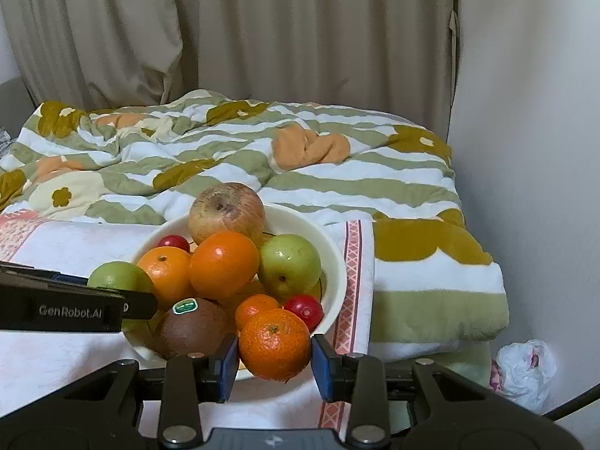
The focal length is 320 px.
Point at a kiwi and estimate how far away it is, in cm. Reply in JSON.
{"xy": [195, 325], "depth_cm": 22.0}
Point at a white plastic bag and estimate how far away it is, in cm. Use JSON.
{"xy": [527, 368], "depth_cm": 45.0}
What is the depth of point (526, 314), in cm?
55.2
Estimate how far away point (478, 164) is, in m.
0.818
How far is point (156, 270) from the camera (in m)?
0.252
